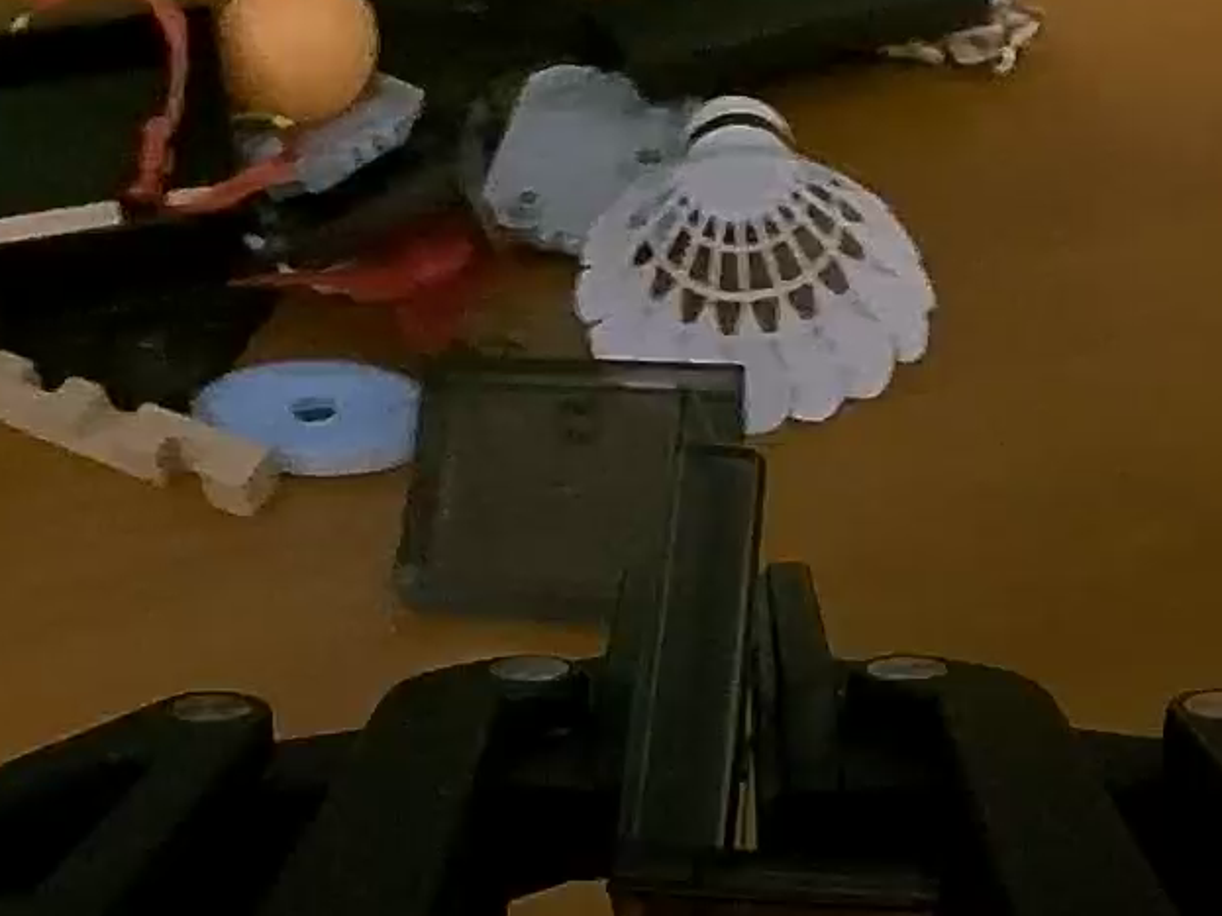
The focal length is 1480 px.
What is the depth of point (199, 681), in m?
0.240
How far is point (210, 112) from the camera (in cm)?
32.5
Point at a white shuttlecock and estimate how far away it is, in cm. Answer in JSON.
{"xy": [742, 257], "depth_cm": 28.9}
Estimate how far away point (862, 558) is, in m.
0.263
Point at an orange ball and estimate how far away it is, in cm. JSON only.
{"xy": [295, 28], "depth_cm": 33.2}
